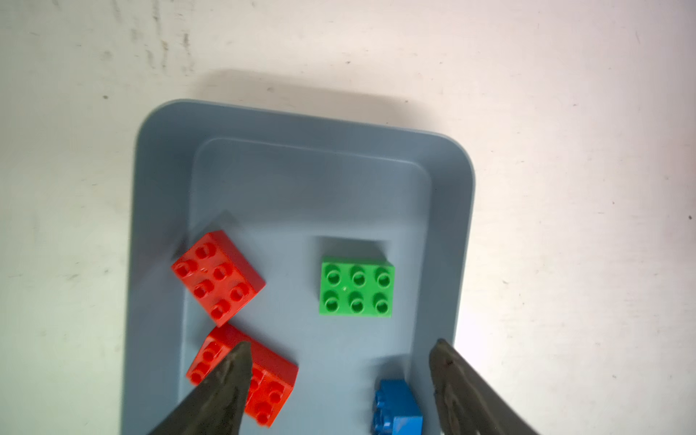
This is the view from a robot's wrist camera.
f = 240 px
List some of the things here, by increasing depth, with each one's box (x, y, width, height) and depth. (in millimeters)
red toy brick: [171, 231, 94, 95], 152 mm
red toy brick: [187, 324, 111, 103], 158 mm
blue toy brick: [373, 380, 50, 55], 158 mm
green toy brick: [319, 257, 76, 60], 159 mm
gray plastic bin: [122, 101, 352, 334], 173 mm

